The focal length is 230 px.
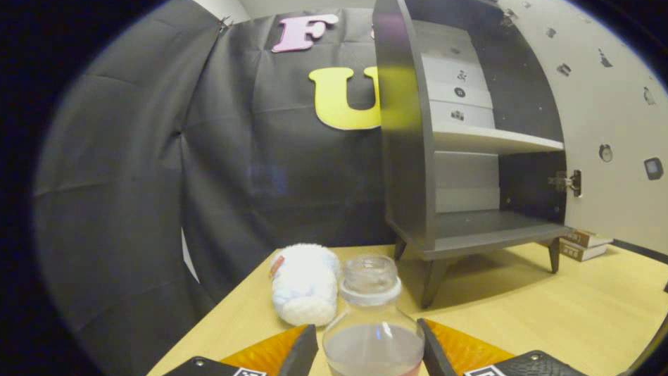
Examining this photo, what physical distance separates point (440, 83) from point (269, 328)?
0.859m

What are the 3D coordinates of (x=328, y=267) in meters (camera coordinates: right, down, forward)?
(-0.013, 0.161, 0.379)

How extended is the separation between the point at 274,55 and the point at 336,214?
2.750 ft

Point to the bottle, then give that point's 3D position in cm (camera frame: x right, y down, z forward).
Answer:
[375,364], at (1.8, 10.6, 8.3)

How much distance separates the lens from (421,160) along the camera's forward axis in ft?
1.058

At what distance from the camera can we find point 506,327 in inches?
8.40

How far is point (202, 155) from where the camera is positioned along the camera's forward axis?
764mm

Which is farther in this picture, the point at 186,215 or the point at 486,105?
the point at 186,215

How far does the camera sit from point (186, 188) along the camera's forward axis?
0.738 meters

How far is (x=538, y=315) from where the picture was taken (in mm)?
206

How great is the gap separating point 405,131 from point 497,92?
499mm

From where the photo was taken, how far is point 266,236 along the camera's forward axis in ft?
2.596

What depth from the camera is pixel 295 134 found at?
77.9 centimetres

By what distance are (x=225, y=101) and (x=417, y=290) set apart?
3.215 ft

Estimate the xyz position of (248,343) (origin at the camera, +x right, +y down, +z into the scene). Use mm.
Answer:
(-149, 269, 255)

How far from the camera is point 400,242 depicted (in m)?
0.568

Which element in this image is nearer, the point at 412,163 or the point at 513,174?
the point at 412,163

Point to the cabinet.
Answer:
(452,139)

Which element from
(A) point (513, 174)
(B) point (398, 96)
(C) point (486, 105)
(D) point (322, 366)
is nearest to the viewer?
(D) point (322, 366)
